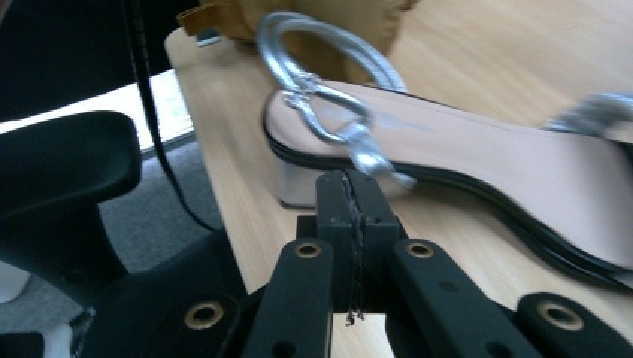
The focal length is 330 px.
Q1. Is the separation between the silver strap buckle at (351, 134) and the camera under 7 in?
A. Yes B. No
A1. A

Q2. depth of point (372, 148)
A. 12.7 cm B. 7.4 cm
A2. A

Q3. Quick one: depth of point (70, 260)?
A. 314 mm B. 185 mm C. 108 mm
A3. A

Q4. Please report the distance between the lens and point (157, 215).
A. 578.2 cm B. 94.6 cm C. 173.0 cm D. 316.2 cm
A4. B

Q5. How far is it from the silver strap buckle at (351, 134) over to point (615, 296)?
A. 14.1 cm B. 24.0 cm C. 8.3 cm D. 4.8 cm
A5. A

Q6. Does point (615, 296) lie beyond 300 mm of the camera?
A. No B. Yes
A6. A

